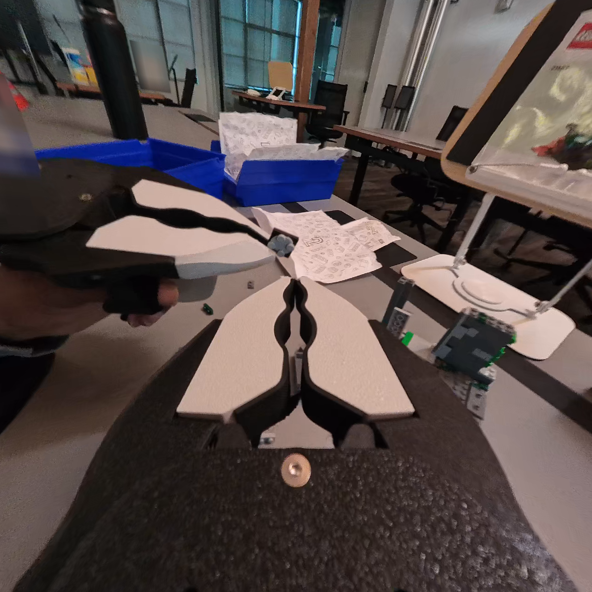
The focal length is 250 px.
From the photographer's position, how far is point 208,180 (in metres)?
0.514

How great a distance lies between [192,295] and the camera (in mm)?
162

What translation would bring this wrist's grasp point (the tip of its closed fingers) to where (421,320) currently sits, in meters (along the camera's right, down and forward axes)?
(0.176, 0.043, 0.205)

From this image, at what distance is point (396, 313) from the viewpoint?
0.248 m

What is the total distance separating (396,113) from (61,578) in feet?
18.937

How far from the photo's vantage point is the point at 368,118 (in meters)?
4.486

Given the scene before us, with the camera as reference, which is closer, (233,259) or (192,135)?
(233,259)

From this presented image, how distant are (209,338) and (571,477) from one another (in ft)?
1.070

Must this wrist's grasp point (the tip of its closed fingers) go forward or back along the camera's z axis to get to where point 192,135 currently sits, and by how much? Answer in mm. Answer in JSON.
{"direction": "forward", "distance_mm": 800}

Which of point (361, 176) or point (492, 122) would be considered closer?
point (492, 122)

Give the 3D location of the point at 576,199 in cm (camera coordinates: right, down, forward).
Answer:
(30.7, -10.6, 27.2)

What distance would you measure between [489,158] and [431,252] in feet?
0.672

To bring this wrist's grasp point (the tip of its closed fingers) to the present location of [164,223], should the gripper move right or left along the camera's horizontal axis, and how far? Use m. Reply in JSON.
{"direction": "left", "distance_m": 0.072}

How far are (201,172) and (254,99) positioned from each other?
3.199 meters

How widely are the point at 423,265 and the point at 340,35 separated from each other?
6.229 m

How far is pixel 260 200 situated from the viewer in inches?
23.69

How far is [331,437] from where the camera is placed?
0.215m

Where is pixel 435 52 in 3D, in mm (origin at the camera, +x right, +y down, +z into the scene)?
(2142, -3733, 3814)

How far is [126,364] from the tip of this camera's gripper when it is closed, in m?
0.211

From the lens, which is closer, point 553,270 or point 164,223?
point 164,223

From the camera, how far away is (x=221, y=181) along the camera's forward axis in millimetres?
558

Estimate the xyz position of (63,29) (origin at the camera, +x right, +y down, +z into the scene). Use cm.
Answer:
(-390.8, -448.9, 417.8)

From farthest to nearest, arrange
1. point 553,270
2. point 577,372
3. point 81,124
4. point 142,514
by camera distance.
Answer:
1. point 553,270
2. point 81,124
3. point 577,372
4. point 142,514

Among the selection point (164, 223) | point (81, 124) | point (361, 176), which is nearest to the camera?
point (164, 223)

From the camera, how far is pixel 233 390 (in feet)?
0.227

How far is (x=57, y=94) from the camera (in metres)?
2.804

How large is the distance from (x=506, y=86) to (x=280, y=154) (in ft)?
1.237
